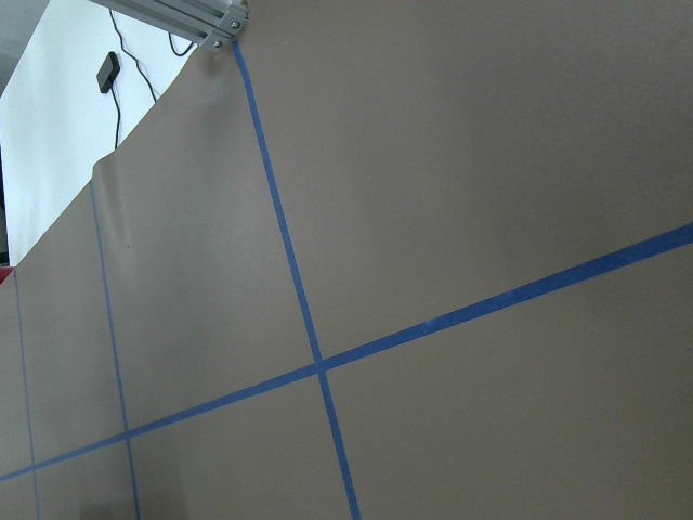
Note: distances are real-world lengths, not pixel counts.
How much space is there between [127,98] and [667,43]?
922 mm

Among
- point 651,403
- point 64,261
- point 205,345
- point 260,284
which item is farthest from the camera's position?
point 64,261

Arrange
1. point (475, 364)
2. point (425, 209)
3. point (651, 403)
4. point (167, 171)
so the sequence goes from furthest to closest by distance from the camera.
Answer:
1. point (167, 171)
2. point (425, 209)
3. point (475, 364)
4. point (651, 403)

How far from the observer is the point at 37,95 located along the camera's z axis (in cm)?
128.8

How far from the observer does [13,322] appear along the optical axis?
103.4 centimetres

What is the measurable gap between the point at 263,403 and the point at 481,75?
364 millimetres

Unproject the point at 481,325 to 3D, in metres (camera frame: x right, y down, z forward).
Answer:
(0.096, 0.048, 0.355)

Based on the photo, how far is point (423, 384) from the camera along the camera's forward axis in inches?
15.14

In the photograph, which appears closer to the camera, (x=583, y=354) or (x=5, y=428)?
(x=583, y=354)

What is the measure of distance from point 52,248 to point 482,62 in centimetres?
83.7

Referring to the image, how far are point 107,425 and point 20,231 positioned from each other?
2.877 ft

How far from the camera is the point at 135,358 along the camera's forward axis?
684mm

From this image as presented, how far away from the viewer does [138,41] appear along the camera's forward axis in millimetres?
933

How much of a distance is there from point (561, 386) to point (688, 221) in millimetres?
122

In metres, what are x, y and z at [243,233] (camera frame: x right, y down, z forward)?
(-0.111, -0.026, 0.537)

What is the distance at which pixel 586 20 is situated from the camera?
314mm

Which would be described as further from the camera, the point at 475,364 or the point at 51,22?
the point at 51,22

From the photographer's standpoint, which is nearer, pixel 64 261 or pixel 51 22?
pixel 64 261

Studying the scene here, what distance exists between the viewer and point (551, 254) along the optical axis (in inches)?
12.77

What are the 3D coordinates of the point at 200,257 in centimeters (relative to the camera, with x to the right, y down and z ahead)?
(-17.2, -0.1, 58.8)

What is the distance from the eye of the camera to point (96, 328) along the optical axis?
0.769 m

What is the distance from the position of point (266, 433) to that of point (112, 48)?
2.867 ft

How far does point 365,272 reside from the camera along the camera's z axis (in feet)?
1.395
